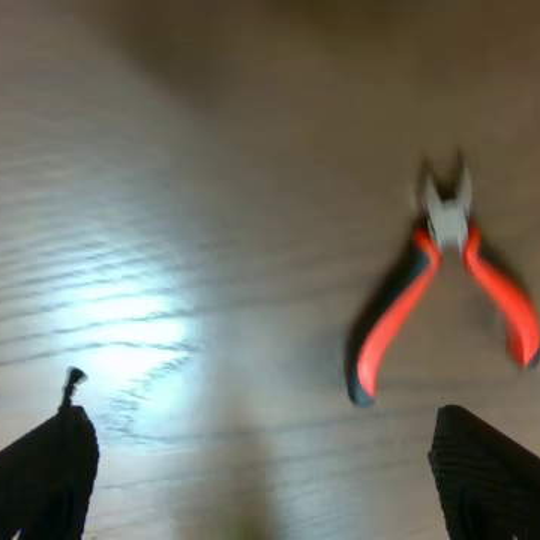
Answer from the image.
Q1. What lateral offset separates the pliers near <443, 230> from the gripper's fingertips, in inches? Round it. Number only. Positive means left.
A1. -3

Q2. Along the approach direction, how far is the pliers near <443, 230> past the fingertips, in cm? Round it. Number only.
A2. 10

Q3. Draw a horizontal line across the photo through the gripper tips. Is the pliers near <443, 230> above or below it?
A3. above

